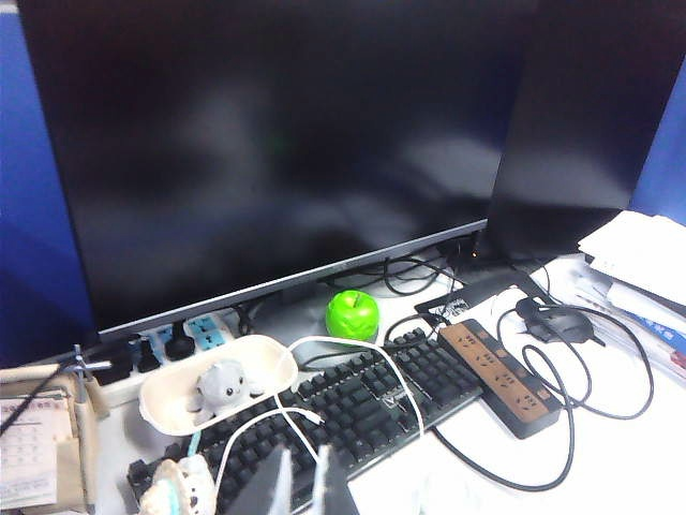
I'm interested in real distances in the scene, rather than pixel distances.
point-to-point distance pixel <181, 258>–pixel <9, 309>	25.8 cm
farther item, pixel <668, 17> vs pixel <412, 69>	pixel <668, 17>
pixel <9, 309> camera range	61.0 cm
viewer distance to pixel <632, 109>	80.4 cm
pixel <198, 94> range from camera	46.4 cm
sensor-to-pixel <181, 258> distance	53.9 cm
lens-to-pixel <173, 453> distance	52.5 cm
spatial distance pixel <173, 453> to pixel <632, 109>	84.3 cm
